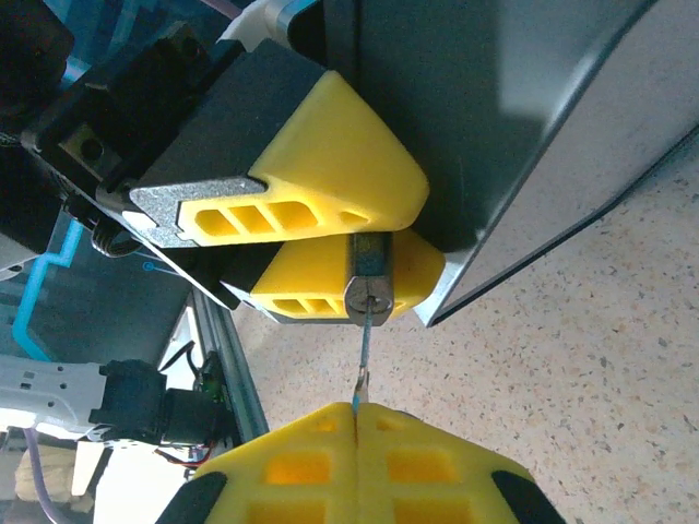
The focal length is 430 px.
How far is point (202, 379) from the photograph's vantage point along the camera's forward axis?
0.572 m

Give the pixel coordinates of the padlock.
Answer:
(367, 286)

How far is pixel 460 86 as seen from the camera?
85 millimetres

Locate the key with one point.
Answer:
(362, 354)

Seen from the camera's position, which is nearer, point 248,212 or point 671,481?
point 248,212

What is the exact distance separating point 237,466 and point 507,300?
22.3 centimetres

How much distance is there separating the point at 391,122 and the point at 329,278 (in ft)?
0.166

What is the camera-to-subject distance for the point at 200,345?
0.669m

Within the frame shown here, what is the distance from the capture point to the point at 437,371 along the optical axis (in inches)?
11.20

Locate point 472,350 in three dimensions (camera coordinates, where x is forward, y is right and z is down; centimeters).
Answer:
(26.8, 7.6, 5.3)

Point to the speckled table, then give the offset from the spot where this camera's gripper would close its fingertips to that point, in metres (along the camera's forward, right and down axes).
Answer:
(590, 359), offset (0.118, 0.117, 0.012)

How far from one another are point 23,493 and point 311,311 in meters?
3.677

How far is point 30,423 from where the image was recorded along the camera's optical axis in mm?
395

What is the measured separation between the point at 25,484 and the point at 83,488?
2584 mm

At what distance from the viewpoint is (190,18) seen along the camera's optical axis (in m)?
0.595

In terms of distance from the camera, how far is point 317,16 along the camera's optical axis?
15.2 centimetres

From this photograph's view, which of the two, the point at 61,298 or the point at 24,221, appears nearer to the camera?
the point at 24,221

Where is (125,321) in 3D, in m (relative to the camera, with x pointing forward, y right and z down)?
(0.767, -0.408, 0.099)

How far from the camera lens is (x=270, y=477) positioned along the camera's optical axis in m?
0.069

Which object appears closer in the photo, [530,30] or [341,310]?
[530,30]
